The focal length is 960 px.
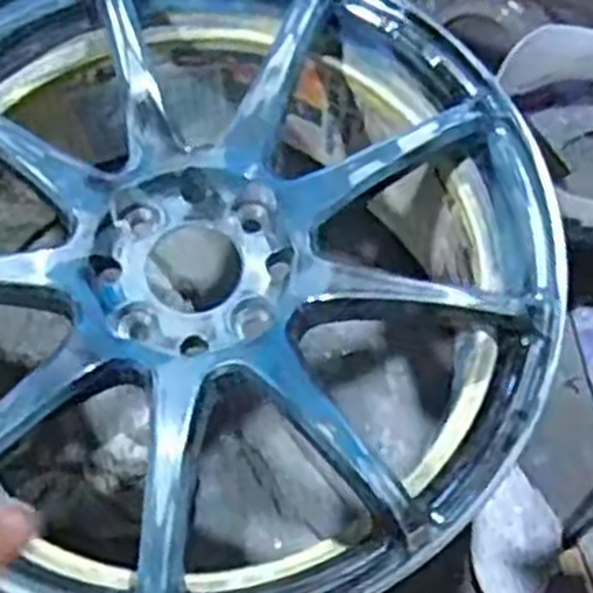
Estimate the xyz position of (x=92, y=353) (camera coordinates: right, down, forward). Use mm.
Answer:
(-115, 32, 546)

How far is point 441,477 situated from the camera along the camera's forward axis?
0.530 meters

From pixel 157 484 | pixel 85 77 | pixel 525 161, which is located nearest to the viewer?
pixel 157 484

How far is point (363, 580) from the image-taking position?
0.498 meters

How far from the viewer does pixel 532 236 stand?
56.9 cm

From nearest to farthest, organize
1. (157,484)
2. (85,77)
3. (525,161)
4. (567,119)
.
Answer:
(157,484)
(525,161)
(85,77)
(567,119)

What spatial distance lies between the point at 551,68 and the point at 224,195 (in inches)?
13.46

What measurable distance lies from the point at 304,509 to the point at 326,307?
0.189 metres

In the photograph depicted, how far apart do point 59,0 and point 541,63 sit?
394 millimetres

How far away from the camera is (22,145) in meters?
0.580

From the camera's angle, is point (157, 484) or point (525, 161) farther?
point (525, 161)

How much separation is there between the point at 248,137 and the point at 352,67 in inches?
4.07

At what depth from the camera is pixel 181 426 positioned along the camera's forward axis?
525 millimetres

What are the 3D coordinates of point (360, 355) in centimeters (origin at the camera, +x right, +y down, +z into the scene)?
(4.9, 4.5, 73.4)

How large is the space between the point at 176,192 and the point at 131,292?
7.0 cm

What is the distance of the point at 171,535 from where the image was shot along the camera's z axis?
494 mm

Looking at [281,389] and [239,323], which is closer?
[281,389]

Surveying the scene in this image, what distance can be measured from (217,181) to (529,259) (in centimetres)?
19.6

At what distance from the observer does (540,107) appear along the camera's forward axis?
0.756 m

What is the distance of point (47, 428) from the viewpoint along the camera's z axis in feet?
2.358

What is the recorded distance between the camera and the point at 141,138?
590 millimetres

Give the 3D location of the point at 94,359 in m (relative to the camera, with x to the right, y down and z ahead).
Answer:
(-0.114, 0.035, 0.544)
